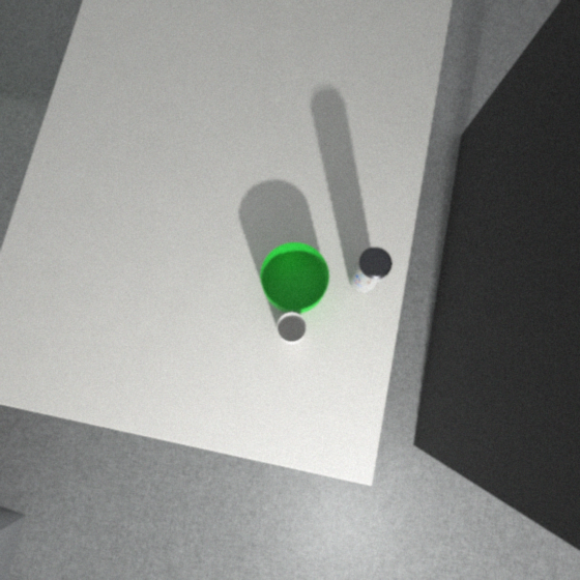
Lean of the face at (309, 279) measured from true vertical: 90°
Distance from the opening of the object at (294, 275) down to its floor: 5.6 cm
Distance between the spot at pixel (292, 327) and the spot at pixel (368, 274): 18.9 cm
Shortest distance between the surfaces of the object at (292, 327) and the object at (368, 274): 11.2 cm
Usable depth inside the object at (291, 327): 6.4 cm
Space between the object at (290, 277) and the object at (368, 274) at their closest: 4.0 cm
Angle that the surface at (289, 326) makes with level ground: 0°
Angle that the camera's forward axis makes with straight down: 10°
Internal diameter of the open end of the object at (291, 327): 4.9 cm
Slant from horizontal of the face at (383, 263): 1°
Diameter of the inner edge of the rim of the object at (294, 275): 11.8 cm
